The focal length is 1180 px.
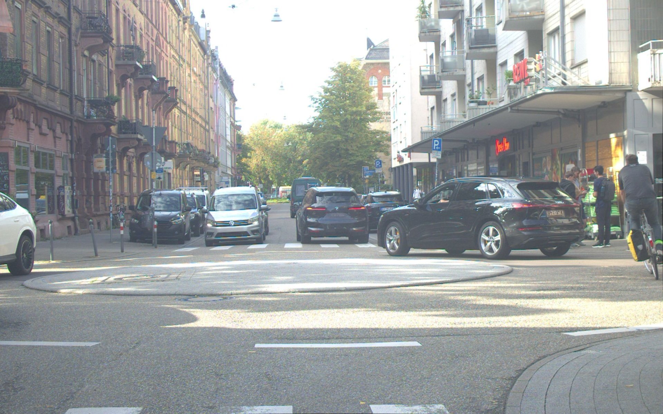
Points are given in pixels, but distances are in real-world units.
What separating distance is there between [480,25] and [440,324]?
39457 millimetres

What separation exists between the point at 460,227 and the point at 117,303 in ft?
33.0

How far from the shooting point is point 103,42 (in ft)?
155

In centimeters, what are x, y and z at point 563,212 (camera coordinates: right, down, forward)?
(438, 18, 2216)

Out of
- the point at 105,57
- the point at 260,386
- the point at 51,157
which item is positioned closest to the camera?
the point at 260,386

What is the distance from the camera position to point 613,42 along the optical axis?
28329 millimetres

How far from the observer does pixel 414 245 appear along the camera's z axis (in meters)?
24.7

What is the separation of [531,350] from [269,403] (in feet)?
10.9

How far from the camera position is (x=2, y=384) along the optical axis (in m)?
8.98

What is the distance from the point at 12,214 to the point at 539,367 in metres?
13.6

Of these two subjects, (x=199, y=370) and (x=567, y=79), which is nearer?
(x=199, y=370)

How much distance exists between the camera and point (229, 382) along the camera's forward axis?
901 centimetres

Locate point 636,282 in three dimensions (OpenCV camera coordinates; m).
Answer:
(4.37, 1.13, 16.80)

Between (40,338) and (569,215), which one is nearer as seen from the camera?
(40,338)

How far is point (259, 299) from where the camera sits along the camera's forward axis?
15.2 meters

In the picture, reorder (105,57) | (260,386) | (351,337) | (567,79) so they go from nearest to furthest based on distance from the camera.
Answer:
(260,386)
(351,337)
(567,79)
(105,57)

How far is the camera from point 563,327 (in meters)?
12.2

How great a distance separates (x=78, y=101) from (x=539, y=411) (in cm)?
3864

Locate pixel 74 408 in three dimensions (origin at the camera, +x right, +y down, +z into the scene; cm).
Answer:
(-174, 140, 808)

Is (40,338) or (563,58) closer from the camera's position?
(40,338)

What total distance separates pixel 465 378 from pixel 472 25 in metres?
45.2

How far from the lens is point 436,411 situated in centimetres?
787

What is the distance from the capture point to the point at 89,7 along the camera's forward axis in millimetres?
46751
